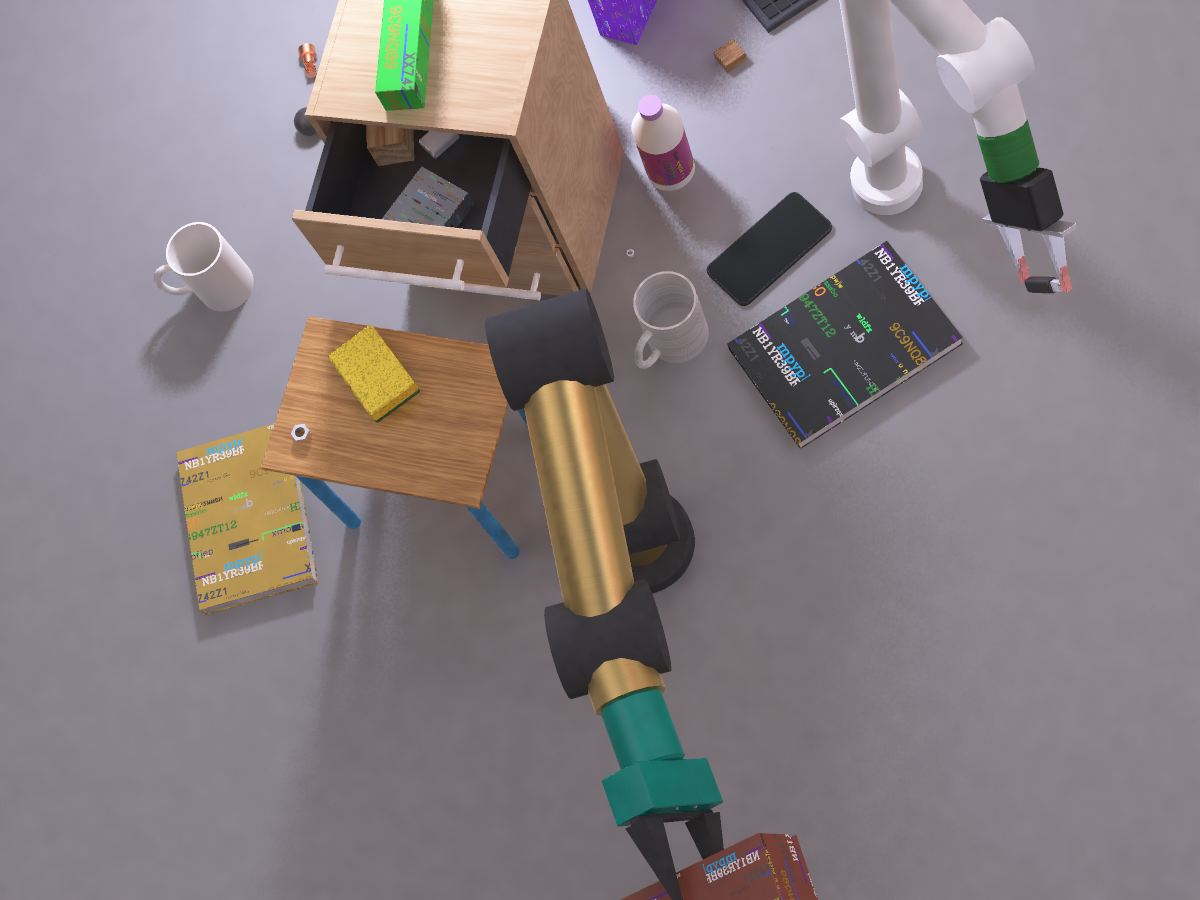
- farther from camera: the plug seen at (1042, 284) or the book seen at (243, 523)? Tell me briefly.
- The book, I'd say.
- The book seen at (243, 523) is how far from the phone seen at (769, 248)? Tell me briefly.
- About 0.77 meters, straight-line.
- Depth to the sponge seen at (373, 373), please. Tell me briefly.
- About 2.18 meters.
